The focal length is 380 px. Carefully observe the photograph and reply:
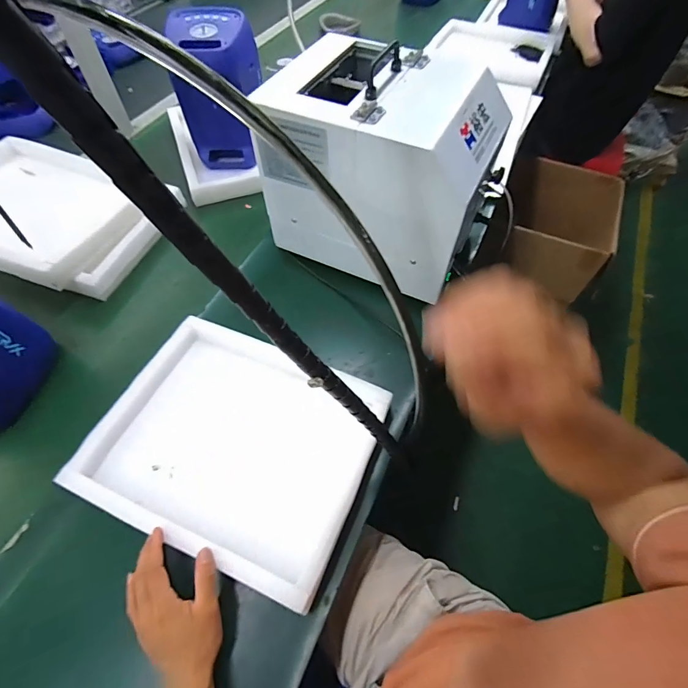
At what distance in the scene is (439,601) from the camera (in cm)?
49.2

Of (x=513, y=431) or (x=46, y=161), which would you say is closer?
(x=513, y=431)

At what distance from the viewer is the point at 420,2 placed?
1.588 metres

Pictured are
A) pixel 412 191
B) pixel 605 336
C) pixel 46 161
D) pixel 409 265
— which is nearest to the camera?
pixel 412 191

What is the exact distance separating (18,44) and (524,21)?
1718 millimetres

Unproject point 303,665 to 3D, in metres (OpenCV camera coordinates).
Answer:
(-0.044, 0.349, 0.411)

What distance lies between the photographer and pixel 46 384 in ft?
2.016

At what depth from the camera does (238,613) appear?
44.6cm

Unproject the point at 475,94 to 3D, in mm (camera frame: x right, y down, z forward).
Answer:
(187, -354, 537)

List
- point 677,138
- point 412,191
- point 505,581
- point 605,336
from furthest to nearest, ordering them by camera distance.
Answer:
point 677,138 → point 605,336 → point 505,581 → point 412,191

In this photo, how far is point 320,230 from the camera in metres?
0.651

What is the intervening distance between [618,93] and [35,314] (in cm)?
177.7

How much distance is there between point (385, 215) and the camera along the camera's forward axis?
556mm

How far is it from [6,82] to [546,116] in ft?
5.460

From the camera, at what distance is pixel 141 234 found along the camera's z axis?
0.737m

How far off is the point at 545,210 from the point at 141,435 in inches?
59.09

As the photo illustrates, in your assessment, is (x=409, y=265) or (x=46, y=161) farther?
(x=46, y=161)

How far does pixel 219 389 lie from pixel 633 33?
1596 millimetres

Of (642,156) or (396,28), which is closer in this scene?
(396,28)

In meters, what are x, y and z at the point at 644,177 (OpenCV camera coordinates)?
(1.705, -0.942, 2.143)

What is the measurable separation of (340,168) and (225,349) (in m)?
0.323

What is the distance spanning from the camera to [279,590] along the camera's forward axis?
1.349 ft

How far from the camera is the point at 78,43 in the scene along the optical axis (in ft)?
2.715
